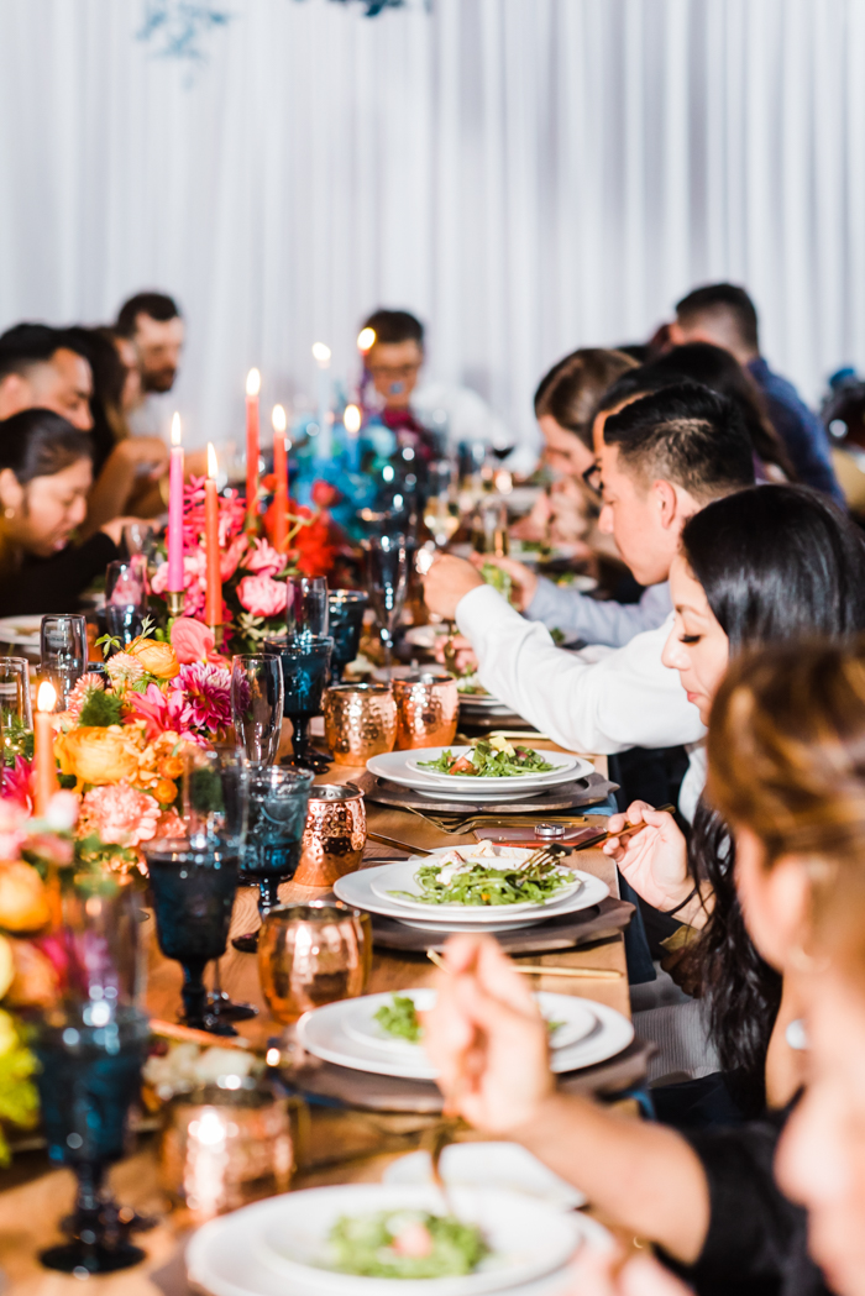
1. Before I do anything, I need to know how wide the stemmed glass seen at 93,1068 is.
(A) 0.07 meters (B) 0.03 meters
A
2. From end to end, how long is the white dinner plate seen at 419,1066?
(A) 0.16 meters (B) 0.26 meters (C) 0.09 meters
B
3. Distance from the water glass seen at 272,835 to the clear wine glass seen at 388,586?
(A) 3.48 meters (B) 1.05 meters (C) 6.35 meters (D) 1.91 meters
B
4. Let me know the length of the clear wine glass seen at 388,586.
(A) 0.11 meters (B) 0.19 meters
B
